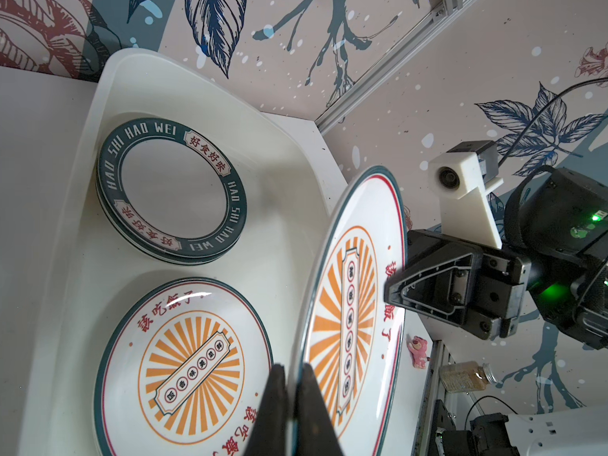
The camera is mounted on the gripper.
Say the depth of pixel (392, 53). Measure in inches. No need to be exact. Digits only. 28
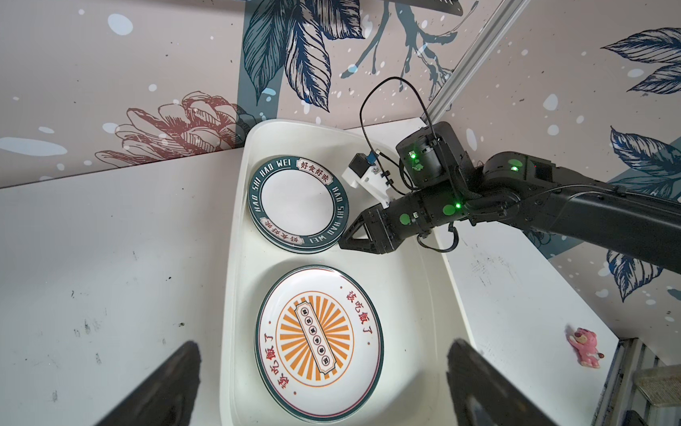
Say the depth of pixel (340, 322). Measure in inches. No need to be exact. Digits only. 16
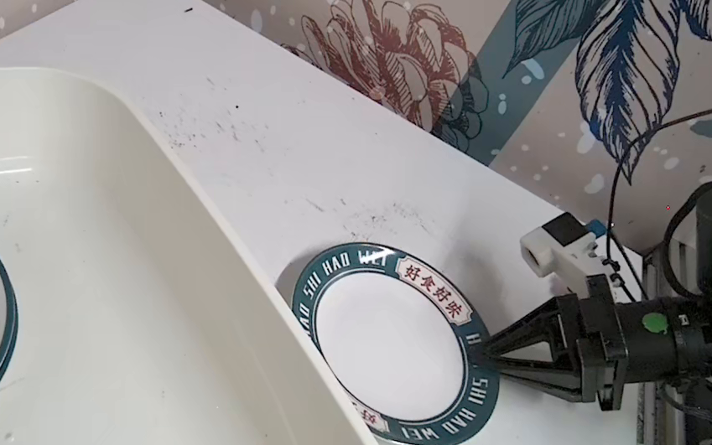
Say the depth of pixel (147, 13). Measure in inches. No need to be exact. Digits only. 27
